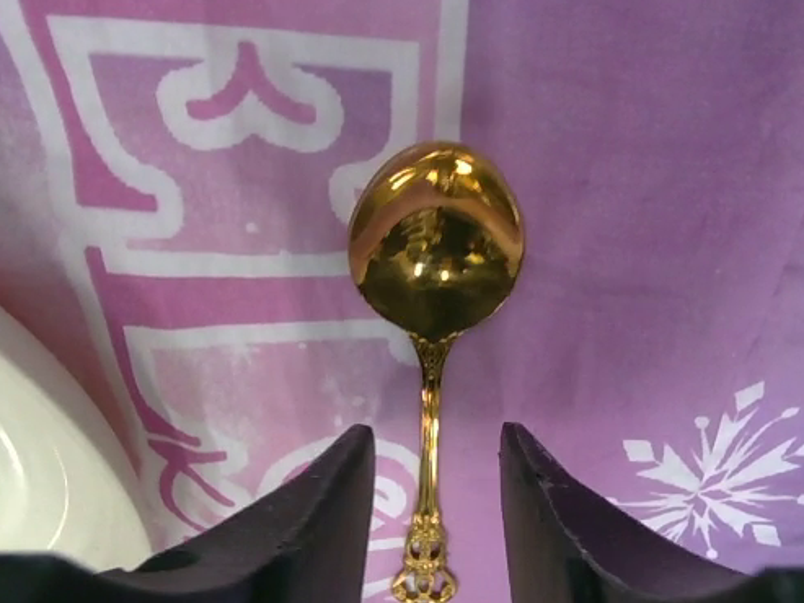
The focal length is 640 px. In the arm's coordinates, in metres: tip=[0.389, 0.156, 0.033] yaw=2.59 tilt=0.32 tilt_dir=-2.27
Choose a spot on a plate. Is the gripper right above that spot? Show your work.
Plate: at (33, 473)
Where the gripper would land: (435, 416)
Offset right in the picture ~ -0.102 m
Offset up in the picture ~ -0.017 m
Picture right, in the arm's axes = (cos(yaw), sin(yaw)) = (cos(2.59), sin(2.59)) = (-0.852, 0.524)
Picture up, in the arm's axes = (-sin(yaw), cos(yaw)) = (-0.524, -0.852)
Move = offset right * picture right + offset up * picture up = -0.102 * (-0.852, 0.524) + (-0.017) * (-0.524, -0.852) = (0.096, -0.039) m
New position = tip + move = (0.389, 0.156) + (0.096, -0.039) = (0.485, 0.117) m
Distance to move = sqrt(0.096**2 + (-0.039)**2) = 0.104 m
Lined up (within 0.02 m)? 0.104 >= 0.02, so no
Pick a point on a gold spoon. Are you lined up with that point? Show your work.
Gold spoon: at (436, 251)
Where the gripper would land: (435, 416)
Offset right in the picture ~ -0.001 m
Offset up in the picture ~ 0.047 m
Picture right, in the arm's axes = (cos(yaw), sin(yaw)) = (cos(2.59), sin(2.59)) = (-0.852, 0.524)
Picture up, in the arm's axes = (-sin(yaw), cos(yaw)) = (-0.524, -0.852)
Move = offset right * picture right + offset up * picture up = -0.001 * (-0.852, 0.524) + 0.047 * (-0.524, -0.852) = (-0.024, -0.041) m
New position = tip + move = (0.389, 0.156) + (-0.024, -0.041) = (0.365, 0.115) m
Distance to move = sqrt((-0.024)**2 + (-0.041)**2) = 0.048 m
Lined up (within 0.02 m)? 0.048 >= 0.02, so no
